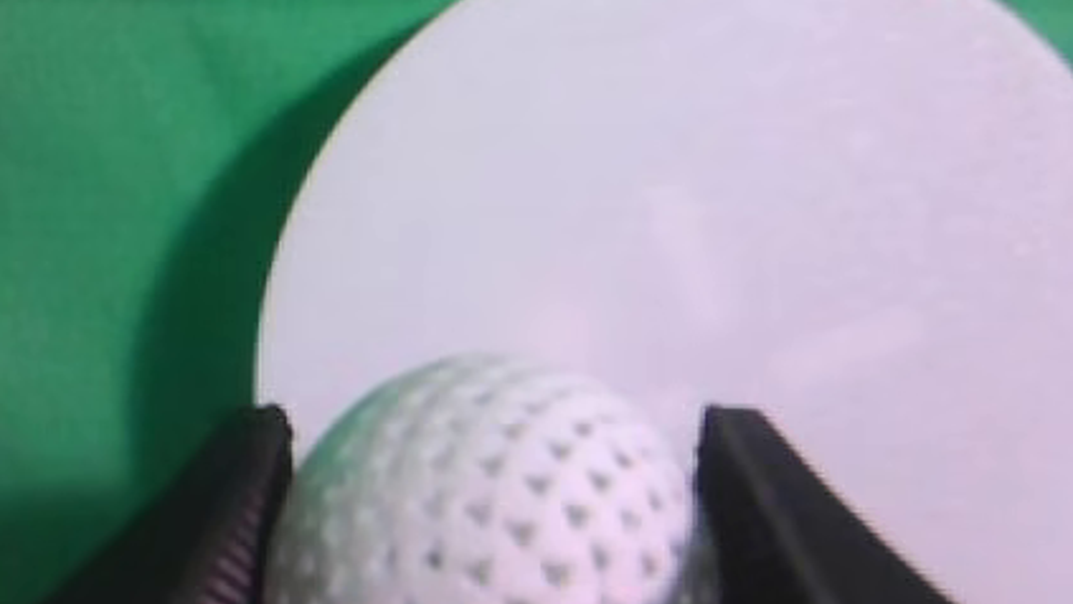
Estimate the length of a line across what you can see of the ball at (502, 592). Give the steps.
Physical size ≈ 3.5 cm
Edges: (267, 592), (714, 592)
Apparent size = 714 - 267 = 447 px
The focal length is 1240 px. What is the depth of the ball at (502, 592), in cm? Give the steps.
Distance = focal length * physical size / apparent size = 1240 * 3.5 / 447 = 9.7 cm
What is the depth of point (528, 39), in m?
0.16
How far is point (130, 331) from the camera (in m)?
0.18
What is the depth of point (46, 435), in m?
0.18
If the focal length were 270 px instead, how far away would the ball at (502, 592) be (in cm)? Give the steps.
Distance = focal length * physical size / apparent size = 270 * 3.5 / 447 = 2.1 cm
